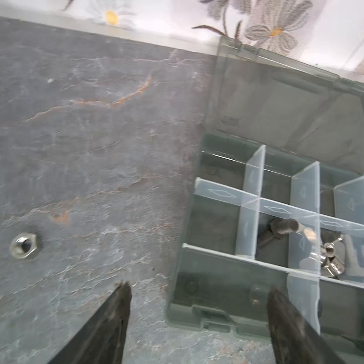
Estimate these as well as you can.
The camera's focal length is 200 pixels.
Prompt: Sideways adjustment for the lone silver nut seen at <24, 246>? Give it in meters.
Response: 0.186 m to the left.

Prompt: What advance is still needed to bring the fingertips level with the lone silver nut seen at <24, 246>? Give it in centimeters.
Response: 10.7 cm.

